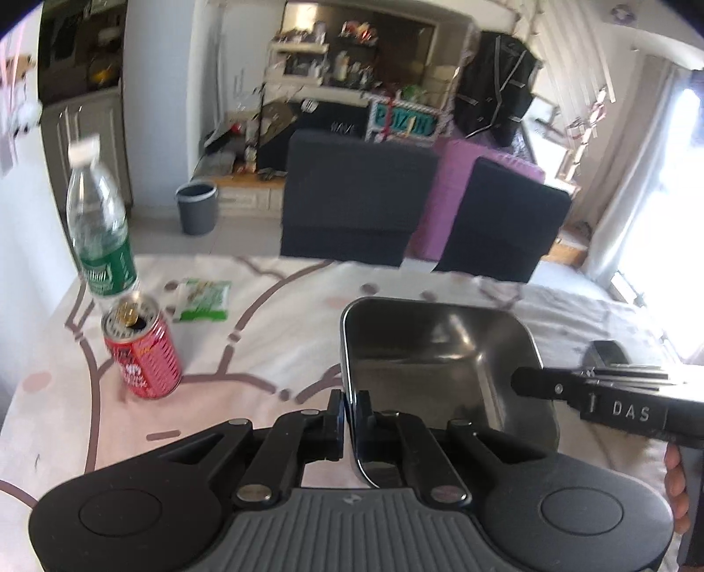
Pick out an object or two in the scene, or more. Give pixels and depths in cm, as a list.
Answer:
- rectangular steel tray (440, 365): 21.7 cm
- green label (109, 269): 27.4 cm
- green snack packet (203, 299): 40.1 cm
- red drink can (141, 352): 24.9 cm

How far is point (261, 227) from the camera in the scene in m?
1.888

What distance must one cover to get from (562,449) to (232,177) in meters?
2.101

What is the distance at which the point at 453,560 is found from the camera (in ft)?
0.135

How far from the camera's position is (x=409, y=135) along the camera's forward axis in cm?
164.7

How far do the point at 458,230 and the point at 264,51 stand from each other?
1839mm

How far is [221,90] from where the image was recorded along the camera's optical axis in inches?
67.13

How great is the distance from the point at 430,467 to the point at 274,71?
2.008m

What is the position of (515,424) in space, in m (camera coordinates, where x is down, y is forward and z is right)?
(0.069, 0.195, 0.111)

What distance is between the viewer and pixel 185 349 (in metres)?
0.347

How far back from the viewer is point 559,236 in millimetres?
2267

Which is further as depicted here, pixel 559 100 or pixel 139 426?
pixel 559 100

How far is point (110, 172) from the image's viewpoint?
1.554 m

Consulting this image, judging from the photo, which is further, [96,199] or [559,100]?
[559,100]

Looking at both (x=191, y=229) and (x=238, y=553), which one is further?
(x=191, y=229)

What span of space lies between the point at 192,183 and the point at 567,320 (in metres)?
1.951

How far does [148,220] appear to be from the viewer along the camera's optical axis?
1805 mm

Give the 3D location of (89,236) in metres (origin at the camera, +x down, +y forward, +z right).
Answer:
(-0.083, 0.237, -0.253)
